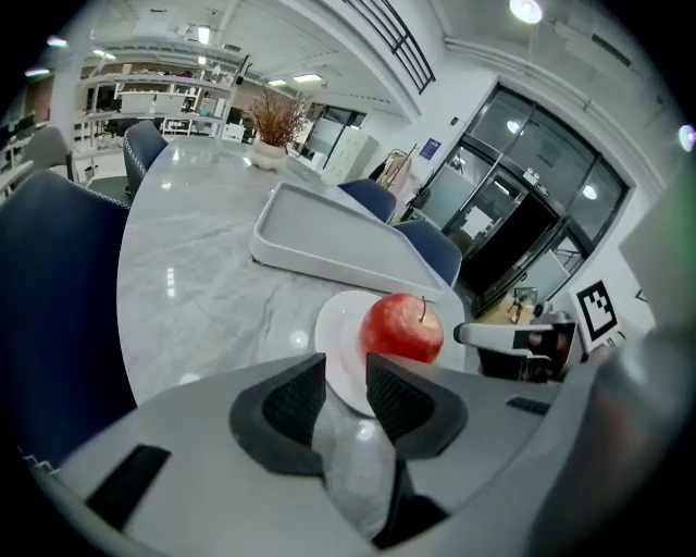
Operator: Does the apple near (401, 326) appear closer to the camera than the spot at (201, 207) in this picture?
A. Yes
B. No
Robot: A
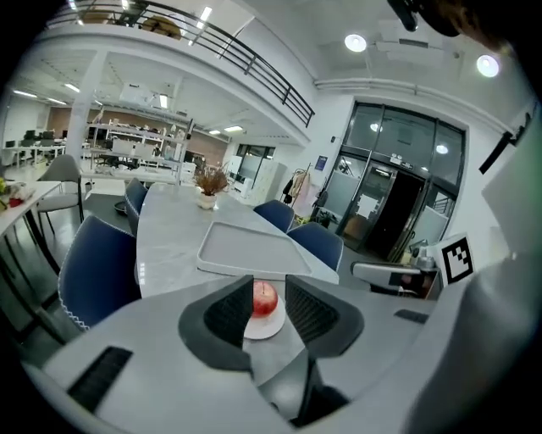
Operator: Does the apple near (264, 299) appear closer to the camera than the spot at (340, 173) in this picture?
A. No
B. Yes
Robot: B
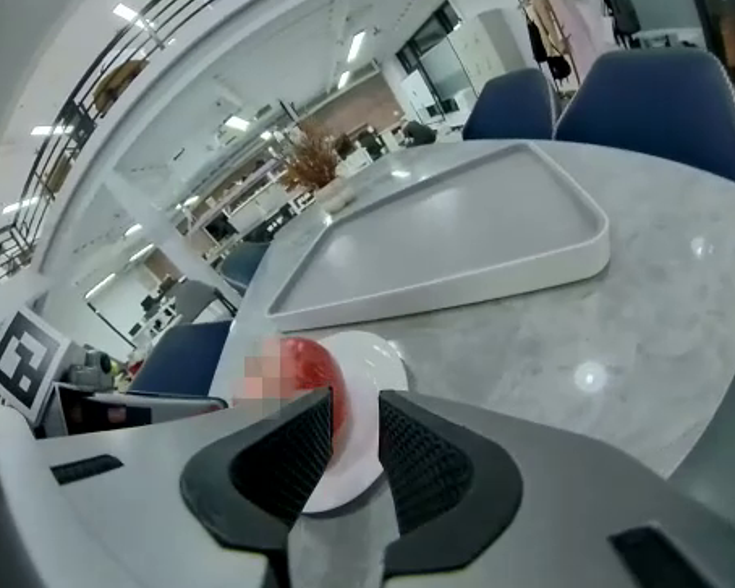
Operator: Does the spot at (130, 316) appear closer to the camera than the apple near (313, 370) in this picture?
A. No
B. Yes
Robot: A
